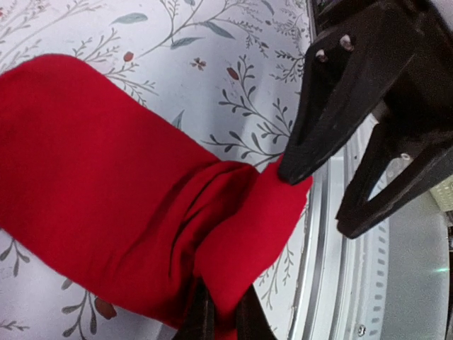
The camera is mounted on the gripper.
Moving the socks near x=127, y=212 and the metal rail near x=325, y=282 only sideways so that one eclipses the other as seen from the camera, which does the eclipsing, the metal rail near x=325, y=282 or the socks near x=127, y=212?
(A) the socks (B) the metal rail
A
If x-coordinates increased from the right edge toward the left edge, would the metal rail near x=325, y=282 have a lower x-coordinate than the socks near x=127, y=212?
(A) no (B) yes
B
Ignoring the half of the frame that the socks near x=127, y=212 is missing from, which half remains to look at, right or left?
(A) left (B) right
A
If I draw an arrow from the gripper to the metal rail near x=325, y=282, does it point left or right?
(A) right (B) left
A
